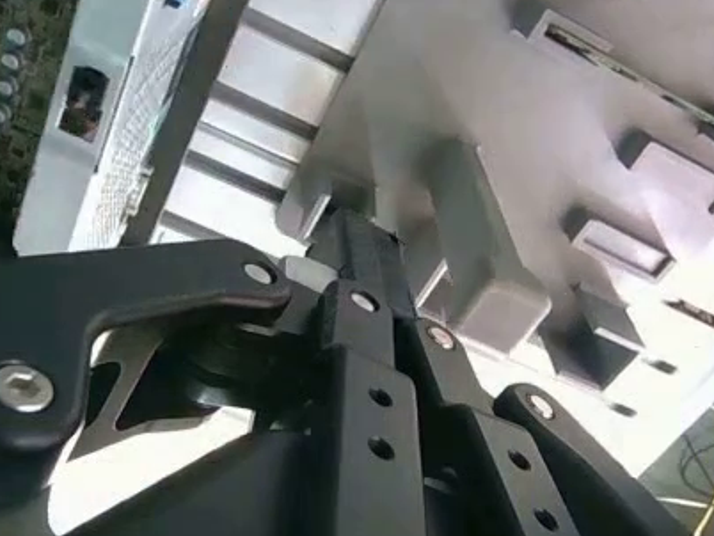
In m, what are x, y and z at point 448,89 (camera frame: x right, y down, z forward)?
(0.044, -0.087, 0.348)

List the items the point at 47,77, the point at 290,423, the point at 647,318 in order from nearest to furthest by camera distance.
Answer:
1. the point at 290,423
2. the point at 47,77
3. the point at 647,318

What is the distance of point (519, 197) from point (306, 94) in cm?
12.3

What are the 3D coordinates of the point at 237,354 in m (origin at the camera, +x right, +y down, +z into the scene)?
(-0.019, 0.014, 0.111)

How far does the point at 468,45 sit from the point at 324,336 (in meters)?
0.26

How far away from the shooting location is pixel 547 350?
0.41 m

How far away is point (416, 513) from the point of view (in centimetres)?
7.8

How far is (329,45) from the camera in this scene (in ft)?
1.12

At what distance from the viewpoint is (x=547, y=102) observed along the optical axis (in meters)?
0.35

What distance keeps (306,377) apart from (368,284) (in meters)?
0.03

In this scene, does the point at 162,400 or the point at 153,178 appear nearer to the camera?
the point at 162,400

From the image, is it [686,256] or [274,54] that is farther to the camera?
[686,256]

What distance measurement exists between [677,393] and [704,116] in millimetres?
194

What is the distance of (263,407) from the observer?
0.12 meters

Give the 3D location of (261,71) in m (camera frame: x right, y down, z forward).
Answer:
(-0.047, -0.097, 0.348)

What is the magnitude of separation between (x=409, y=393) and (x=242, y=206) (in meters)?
0.29

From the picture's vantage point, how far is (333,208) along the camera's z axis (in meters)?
0.35

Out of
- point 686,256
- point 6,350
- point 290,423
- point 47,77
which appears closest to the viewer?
point 6,350

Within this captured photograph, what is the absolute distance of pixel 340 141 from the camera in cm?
36.1

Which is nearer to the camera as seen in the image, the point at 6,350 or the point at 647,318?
the point at 6,350

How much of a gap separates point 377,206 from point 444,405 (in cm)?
27.4

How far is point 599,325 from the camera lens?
375 millimetres

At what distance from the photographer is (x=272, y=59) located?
345 mm
